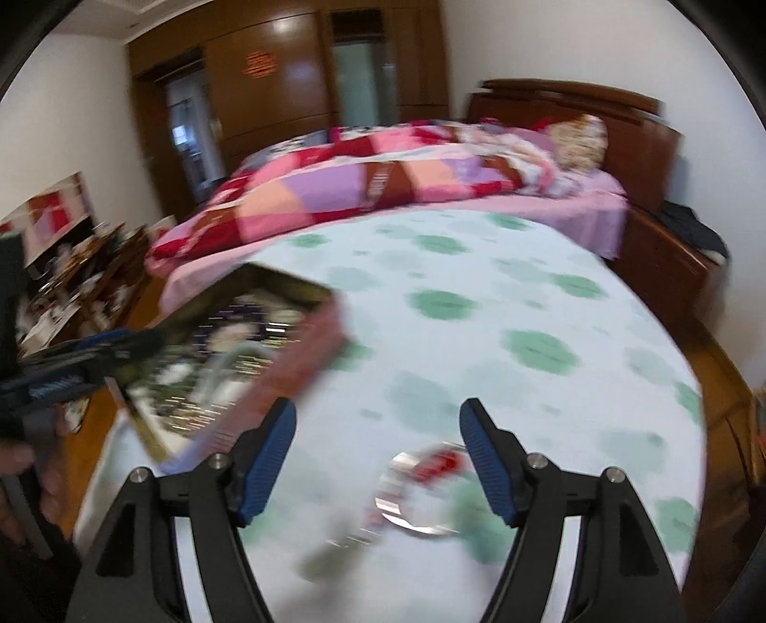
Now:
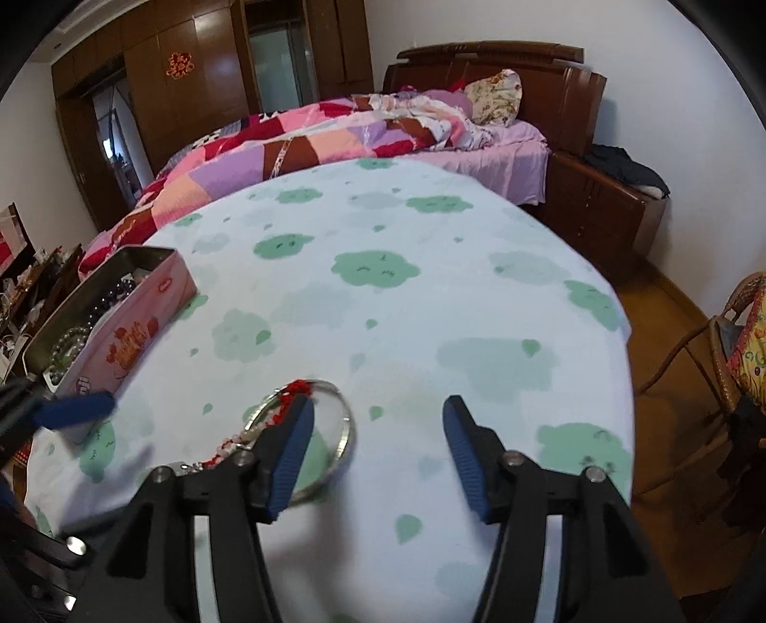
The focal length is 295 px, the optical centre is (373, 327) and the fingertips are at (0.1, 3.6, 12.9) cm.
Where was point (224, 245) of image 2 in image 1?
[368, 285]
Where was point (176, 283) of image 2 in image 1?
[334, 329]
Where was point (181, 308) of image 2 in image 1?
[336, 355]
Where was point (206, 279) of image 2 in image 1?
[360, 325]
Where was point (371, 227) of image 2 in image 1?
[528, 303]
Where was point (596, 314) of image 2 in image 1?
[693, 414]
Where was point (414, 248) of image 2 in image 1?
[571, 335]
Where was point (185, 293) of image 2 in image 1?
[340, 340]
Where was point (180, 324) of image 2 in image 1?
[344, 377]
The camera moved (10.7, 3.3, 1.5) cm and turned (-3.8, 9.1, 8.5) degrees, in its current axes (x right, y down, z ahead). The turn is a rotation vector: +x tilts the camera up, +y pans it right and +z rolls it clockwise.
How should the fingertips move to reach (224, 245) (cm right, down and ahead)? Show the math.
In image 1: (368, 285)
Lens distortion: too large to triangulate
Depth by eye ≈ 29.3 cm
Right of the camera ≈ -16.8 cm
Down from the camera ≈ -9.3 cm
From the fingertips = (right, down, depth) - fingertips = (-16.8, -9.3, 29.3) - (0.1, 3.6, 12.9) = (-16.9, -12.9, 16.4) cm
Between the fingers? no
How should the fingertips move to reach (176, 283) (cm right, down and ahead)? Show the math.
In image 1: (334, 329)
Lens distortion: too large to triangulate
Depth by eye ≈ 21.9 cm
Right of the camera ≈ -17.7 cm
Down from the camera ≈ -3.9 cm
From the fingertips = (right, down, depth) - fingertips = (-17.7, -3.9, 21.9) - (0.1, 3.6, 12.9) = (-17.8, -7.5, 9.0) cm
Between the fingers? no
